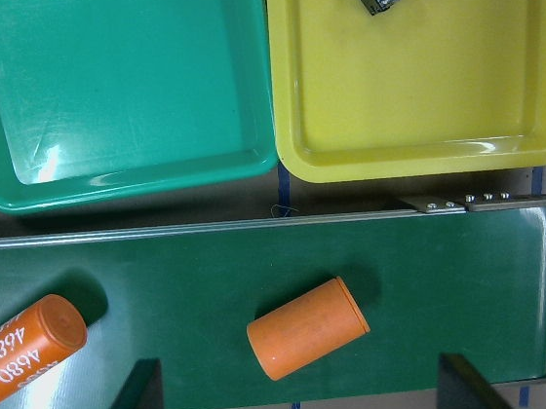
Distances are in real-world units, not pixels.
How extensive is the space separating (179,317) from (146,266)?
4.8 cm

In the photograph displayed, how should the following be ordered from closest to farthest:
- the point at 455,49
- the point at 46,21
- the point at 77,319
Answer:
the point at 77,319 → the point at 46,21 → the point at 455,49

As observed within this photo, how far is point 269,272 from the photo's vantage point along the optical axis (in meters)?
0.348

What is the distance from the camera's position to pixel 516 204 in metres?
0.353

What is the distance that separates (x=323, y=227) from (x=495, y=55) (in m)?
0.220

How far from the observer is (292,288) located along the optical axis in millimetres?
353

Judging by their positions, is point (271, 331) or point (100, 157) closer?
point (271, 331)

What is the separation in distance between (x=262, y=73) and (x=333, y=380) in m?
0.256

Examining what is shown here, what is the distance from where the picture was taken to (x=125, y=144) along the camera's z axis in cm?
38.5

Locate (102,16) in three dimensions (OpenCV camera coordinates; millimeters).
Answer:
(-138, -153, 362)

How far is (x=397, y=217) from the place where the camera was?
0.348m

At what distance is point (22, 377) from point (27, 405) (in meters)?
0.048

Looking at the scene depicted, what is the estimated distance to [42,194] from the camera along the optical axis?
1.222ft

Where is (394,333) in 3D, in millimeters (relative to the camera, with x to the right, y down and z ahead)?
(98, 104, 366)

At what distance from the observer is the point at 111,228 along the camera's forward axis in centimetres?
40.0

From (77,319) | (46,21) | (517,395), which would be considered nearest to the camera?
(77,319)

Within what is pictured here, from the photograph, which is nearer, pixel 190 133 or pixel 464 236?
pixel 464 236

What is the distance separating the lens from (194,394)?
36.2 centimetres

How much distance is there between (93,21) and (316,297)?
0.283m

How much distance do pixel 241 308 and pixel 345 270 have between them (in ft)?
0.284

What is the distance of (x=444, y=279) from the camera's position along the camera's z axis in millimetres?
360

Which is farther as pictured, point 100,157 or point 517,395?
point 517,395

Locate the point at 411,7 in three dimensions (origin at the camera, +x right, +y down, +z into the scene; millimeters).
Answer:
(117, -166, 379)
